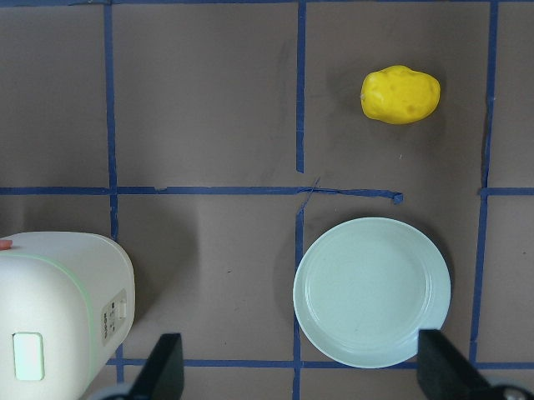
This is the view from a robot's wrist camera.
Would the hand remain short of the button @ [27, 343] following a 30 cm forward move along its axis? no
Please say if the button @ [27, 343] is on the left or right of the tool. Measured against the claw, the button @ [27, 343] lies left.
